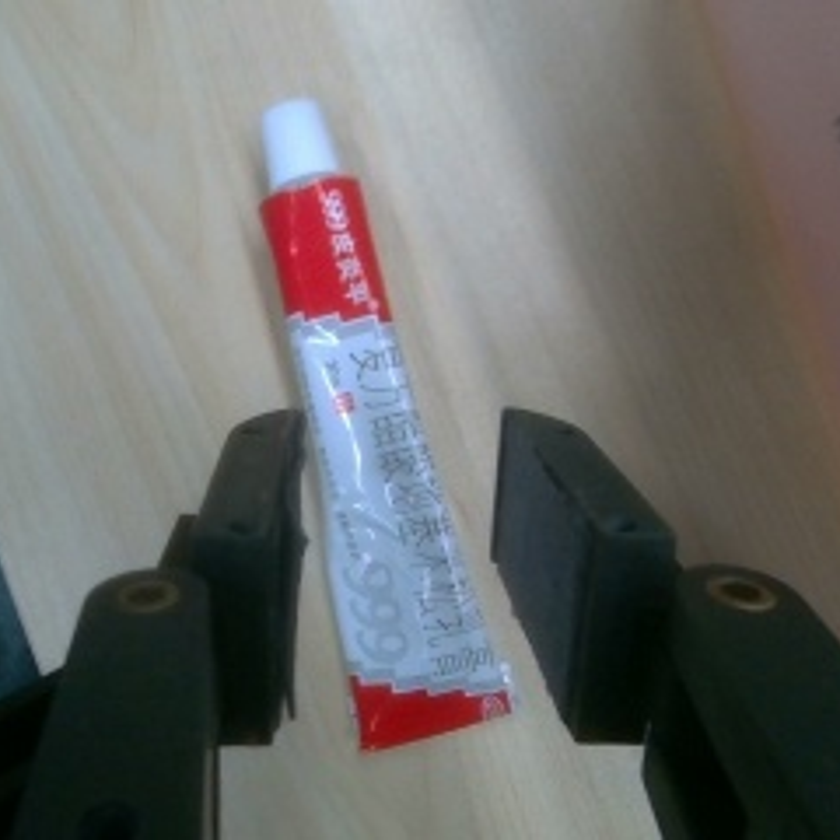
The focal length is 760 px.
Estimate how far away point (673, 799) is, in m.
0.064
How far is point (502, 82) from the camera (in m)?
0.161
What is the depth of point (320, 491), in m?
0.154
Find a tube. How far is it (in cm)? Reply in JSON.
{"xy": [428, 673], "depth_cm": 15.0}
